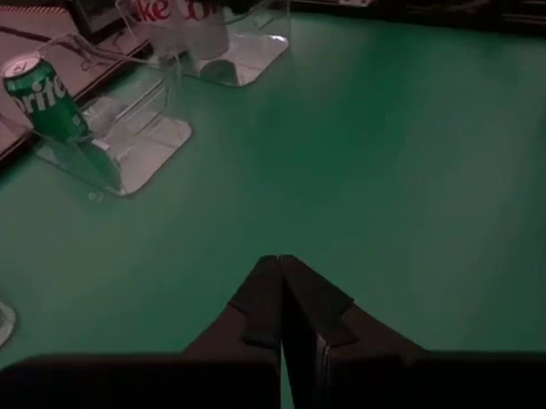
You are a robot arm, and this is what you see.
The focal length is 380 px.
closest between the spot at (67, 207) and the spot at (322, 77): The spot at (67, 207).
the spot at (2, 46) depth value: 2.747 m.
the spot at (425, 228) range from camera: 0.375 m.
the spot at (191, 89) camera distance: 0.582 m.
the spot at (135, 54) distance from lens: 0.655 m.
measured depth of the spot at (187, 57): 0.615 m.
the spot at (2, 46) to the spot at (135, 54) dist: 2.969 m.
